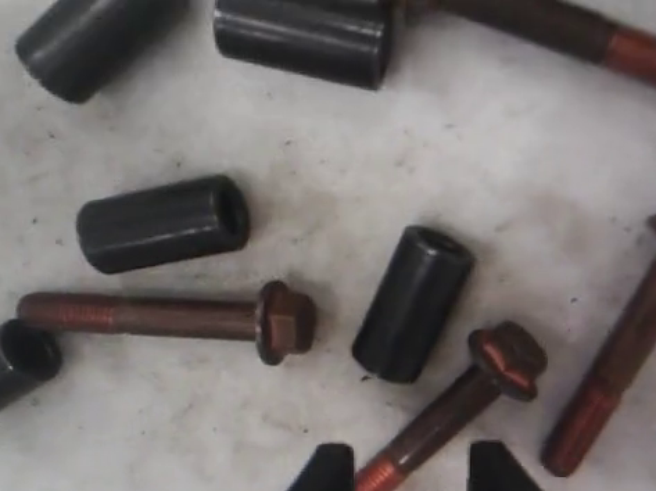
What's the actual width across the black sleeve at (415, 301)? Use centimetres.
1.7cm

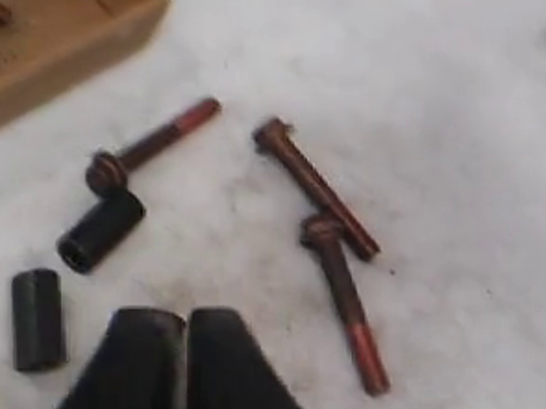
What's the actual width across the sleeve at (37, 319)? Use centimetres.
1.8cm

